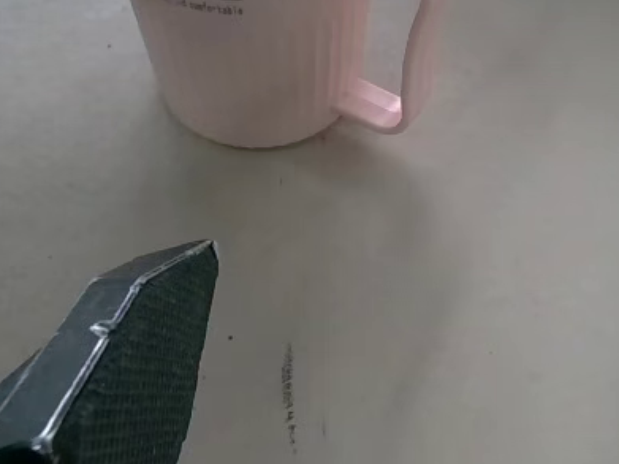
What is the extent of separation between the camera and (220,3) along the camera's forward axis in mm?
159

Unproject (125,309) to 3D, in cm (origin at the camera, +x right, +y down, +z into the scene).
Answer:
(-2.1, 0.9, 7.5)

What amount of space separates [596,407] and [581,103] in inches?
4.54

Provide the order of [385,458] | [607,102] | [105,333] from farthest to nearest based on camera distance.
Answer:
[607,102] > [385,458] > [105,333]

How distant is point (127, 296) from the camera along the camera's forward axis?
0.077 m

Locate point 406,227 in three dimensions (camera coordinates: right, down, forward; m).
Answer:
(0.031, -0.002, 0.200)

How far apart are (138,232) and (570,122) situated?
0.512 ft

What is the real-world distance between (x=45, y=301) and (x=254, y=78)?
0.293 feet

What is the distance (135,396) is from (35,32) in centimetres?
21.5

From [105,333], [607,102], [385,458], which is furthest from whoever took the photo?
[607,102]

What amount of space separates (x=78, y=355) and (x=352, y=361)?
0.120 m

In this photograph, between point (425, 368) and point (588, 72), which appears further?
point (588, 72)

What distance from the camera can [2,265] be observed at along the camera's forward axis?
19.8cm

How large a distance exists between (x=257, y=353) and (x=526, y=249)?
0.089 metres

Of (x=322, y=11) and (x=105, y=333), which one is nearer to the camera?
(x=105, y=333)

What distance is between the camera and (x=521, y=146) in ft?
0.706

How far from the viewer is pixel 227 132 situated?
209mm

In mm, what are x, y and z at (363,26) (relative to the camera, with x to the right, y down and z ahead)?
(17, -64, 190)

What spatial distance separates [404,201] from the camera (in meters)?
0.205

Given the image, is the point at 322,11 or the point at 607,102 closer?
the point at 322,11

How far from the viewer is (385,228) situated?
0.656 ft

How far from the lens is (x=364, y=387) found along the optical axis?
17.7cm

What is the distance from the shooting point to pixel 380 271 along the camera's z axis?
193 millimetres
